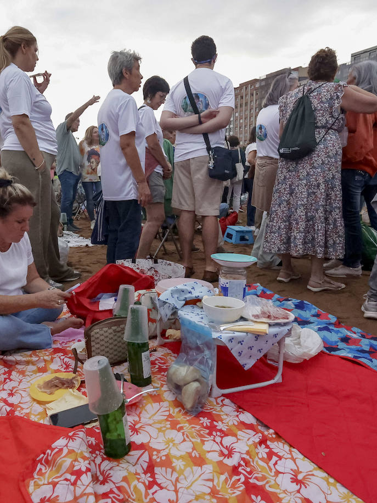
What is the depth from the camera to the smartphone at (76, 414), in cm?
161.0
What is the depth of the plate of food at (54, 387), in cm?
186.3
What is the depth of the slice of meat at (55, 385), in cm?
187.4
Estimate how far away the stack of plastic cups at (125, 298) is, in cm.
219.1
